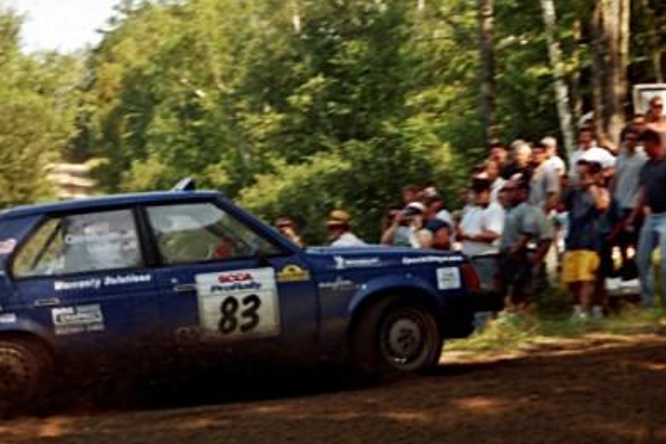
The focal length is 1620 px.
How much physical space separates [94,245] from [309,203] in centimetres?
5317

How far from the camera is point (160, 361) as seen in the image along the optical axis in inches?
472

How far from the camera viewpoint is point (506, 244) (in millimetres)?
17799

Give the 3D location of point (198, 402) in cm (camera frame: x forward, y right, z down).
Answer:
(1221, -101, 136)

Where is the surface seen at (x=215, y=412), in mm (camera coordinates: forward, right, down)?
(11081, -804, 1305)

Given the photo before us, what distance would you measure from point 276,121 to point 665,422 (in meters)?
62.3

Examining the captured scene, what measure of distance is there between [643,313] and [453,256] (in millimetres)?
3848

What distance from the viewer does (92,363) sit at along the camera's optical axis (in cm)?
1185

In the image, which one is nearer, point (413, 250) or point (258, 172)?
point (413, 250)

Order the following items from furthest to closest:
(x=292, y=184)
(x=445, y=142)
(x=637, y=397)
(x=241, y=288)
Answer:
(x=292, y=184) > (x=445, y=142) > (x=241, y=288) > (x=637, y=397)

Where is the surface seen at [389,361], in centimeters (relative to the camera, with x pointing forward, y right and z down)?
(1244, 43, 107)

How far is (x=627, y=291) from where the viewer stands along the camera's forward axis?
17832mm

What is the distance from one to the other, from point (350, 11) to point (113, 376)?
57465 millimetres

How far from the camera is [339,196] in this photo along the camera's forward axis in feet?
197

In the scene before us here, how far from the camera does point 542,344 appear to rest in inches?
580

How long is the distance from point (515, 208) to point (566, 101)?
765 inches

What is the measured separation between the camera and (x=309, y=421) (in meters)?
10.2

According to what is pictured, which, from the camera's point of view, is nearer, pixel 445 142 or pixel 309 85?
pixel 445 142

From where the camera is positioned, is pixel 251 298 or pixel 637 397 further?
pixel 251 298

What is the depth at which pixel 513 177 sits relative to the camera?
1851cm

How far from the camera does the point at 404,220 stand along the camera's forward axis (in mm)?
18651

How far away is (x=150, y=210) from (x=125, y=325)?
931 millimetres

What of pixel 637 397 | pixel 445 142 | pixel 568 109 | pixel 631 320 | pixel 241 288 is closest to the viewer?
pixel 637 397
